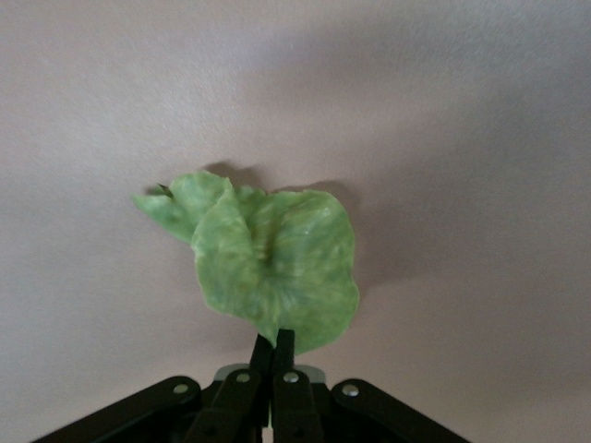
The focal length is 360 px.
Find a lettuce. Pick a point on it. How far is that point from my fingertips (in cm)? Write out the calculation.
Where the fingertips would meet: at (275, 360), depth: about 16.4 cm
Lettuce: at (273, 253), depth: about 17.4 cm
Ahead = object depth - fingertip depth = 17.4 - 16.4 = 1.0 cm
Right of the fingertips: about -0.2 cm
Down from the fingertips: about -4.9 cm
Distance = sqrt(ahead^2 + right^2 + down^2) = sqrt(1.0^2 + (-0.2)^2 + (-4.9)^2) = 5.0 cm
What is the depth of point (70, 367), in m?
0.237
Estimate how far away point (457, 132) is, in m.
0.181
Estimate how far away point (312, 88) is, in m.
0.175
